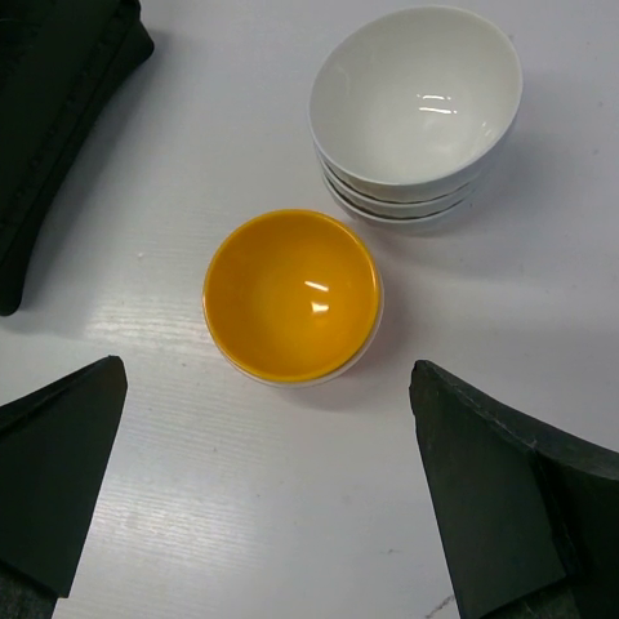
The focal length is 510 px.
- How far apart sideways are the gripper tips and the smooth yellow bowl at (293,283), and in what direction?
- Right by 1.2 centimeters.
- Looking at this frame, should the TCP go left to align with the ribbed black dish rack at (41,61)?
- Yes.
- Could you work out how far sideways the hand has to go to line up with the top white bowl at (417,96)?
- Right by 8.9 centimeters.
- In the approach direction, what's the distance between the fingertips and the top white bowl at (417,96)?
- 22.7 centimeters.
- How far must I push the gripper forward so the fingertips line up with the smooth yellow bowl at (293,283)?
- 15.9 centimeters.
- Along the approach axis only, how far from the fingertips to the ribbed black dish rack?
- 28.6 centimeters.
